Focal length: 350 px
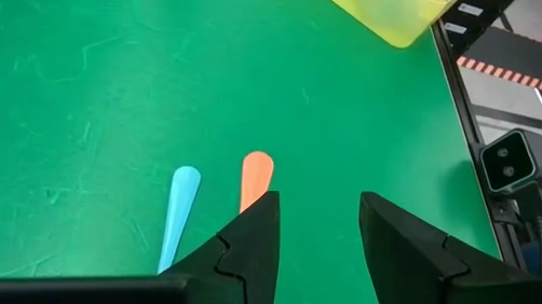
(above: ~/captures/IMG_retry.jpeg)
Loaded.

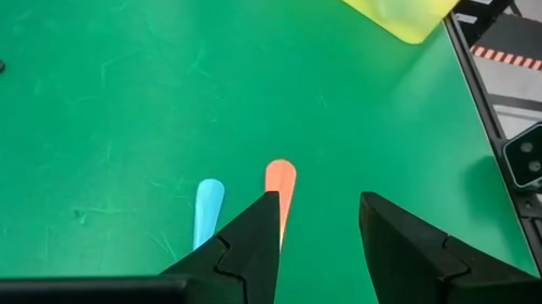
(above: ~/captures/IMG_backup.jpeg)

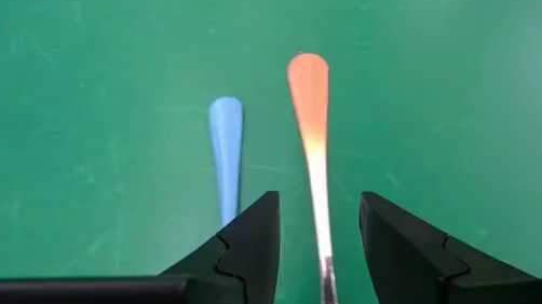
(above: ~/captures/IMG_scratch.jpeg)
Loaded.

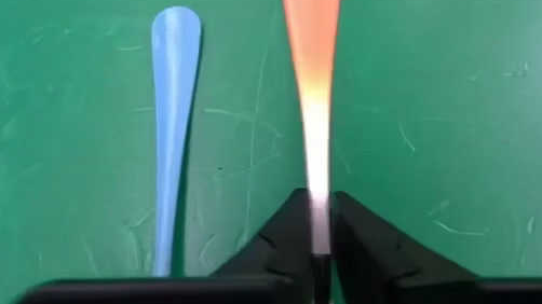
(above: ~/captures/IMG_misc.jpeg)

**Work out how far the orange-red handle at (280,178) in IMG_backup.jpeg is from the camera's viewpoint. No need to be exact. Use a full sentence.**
Along the camera's viewing axis, the orange-red handle at (280,178) in IMG_backup.jpeg is 25 cm out.

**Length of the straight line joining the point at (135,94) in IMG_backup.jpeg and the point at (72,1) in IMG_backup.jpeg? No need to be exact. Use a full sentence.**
The distance of the point at (135,94) in IMG_backup.jpeg from the point at (72,1) in IMG_backup.jpeg is about 11 cm.

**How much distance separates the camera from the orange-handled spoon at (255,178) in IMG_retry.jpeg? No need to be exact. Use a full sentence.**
The z-distance from the camera to the orange-handled spoon at (255,178) in IMG_retry.jpeg is 25 cm.

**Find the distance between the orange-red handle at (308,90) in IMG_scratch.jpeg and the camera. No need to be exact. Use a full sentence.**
The range from the camera to the orange-red handle at (308,90) in IMG_scratch.jpeg is 19 cm.

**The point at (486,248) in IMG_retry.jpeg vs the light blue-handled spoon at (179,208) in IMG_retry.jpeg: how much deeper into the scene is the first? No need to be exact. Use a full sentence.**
From the viewpoint, the point at (486,248) in IMG_retry.jpeg is farther than the light blue-handled spoon at (179,208) in IMG_retry.jpeg by approximately 4 cm.

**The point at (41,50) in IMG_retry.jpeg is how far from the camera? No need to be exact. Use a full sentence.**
Along the camera's viewing axis, the point at (41,50) in IMG_retry.jpeg is 26 cm out.

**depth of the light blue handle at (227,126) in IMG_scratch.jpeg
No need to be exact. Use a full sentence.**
The z-distance from the camera to the light blue handle at (227,126) in IMG_scratch.jpeg is 18 cm.

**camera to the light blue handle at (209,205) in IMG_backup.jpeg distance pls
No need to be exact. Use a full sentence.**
Seen from the camera, the light blue handle at (209,205) in IMG_backup.jpeg lies at a depth of 23 cm.

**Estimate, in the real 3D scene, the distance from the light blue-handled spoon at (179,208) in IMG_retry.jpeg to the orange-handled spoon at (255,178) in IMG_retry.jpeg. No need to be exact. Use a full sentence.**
Between the light blue-handled spoon at (179,208) in IMG_retry.jpeg and the orange-handled spoon at (255,178) in IMG_retry.jpeg, the distance is 6 cm.

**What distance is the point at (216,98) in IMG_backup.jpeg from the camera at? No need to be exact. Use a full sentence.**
The estimated depth of the point at (216,98) in IMG_backup.jpeg from the camera is 28 cm.

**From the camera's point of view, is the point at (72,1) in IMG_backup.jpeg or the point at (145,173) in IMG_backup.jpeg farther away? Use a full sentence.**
For the point at (145,173) in IMG_backup.jpeg versus the point at (72,1) in IMG_backup.jpeg, the deeper object is the point at (72,1) in IMG_backup.jpeg.

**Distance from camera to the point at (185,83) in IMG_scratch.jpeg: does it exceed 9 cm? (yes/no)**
Yes.

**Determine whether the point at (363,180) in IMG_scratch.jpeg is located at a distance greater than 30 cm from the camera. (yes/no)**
No.

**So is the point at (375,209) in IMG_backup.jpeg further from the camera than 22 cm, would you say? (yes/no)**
No.

